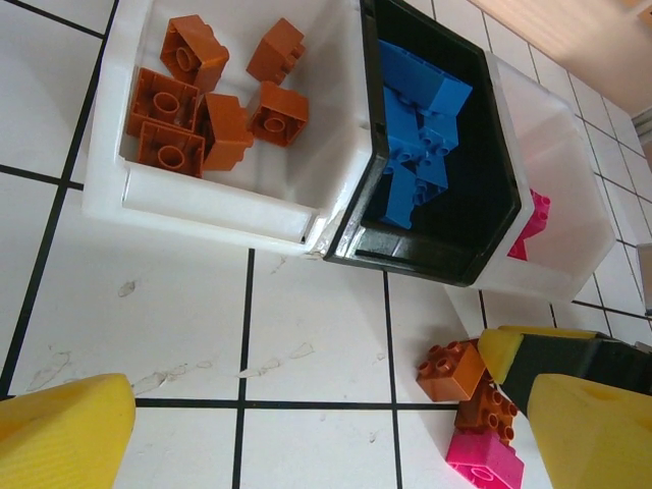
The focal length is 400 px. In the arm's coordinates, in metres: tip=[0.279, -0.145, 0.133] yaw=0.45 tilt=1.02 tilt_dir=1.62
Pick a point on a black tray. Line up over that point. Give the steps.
Black tray: pixel (408, 259)
Where the gripper would land: (187, 414)
Error right in the image ≈ 0.113 m
Error up in the image ≈ 0.092 m
Image right, in the arm's axes = (cos(yaw), sin(yaw)) = (cos(0.45), sin(0.45)) = (0.900, 0.435)
Image up, in the arm's axes = (-sin(yaw), cos(yaw)) = (-0.435, 0.900)
Move = error right × image right + error up × image up = 0.113 × (0.900, 0.435) + 0.092 × (-0.435, 0.900) = (0.062, 0.132) m
Goal = tip + move = (0.279, -0.145) + (0.062, 0.132) = (0.341, -0.013) m
Distance to move = √(0.062² + 0.132²) = 0.146 m
Lined up before the move (within 0.02 m)? 0.146 ≥ 0.02, so no
